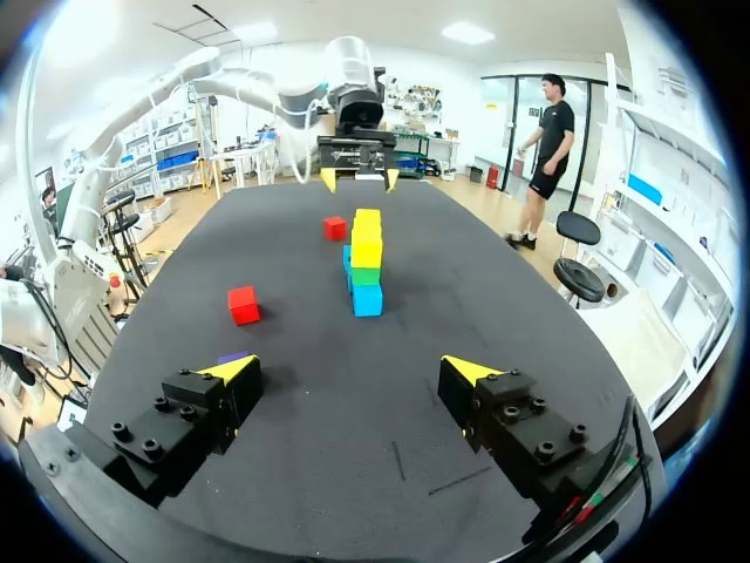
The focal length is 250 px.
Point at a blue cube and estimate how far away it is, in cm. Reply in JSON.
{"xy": [368, 296], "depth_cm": 27.0}
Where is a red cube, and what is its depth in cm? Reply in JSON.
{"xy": [243, 305], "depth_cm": 24.6}
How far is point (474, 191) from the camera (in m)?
3.573
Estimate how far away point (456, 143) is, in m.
4.048
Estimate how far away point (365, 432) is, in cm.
17.1
